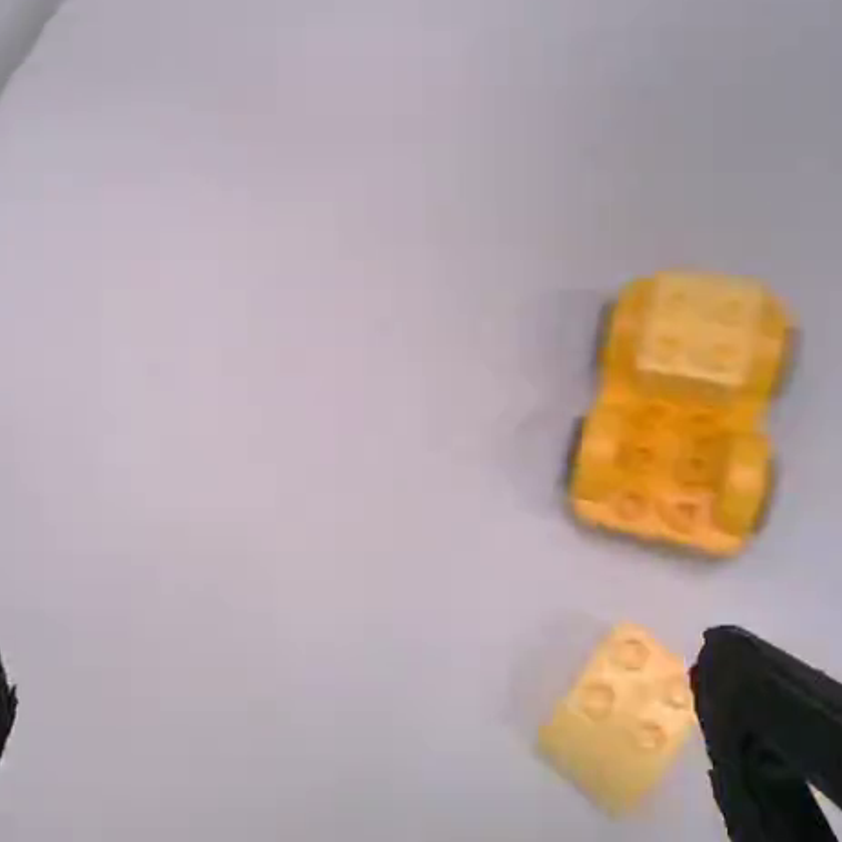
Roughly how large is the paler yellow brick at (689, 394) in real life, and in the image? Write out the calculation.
True size ≈ 9.3 cm
Edge pixels: (654, 544), (718, 276)
Size in the image = √((718 − 654)² + (544 − 276)²) = 276 px
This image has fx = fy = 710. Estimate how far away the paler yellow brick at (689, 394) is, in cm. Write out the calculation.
Depth = focal length × true size ÷ size in the image = 710 × 9.3 ÷ 276 = 23.9 cm
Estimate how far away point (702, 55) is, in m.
0.322
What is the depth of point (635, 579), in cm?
23.8
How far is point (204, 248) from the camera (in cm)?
35.3
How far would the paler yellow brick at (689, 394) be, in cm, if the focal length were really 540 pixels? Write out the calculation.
Depth = focal length × true size ÷ size in the image = 540 × 9.3 ÷ 276 = 18.2 cm
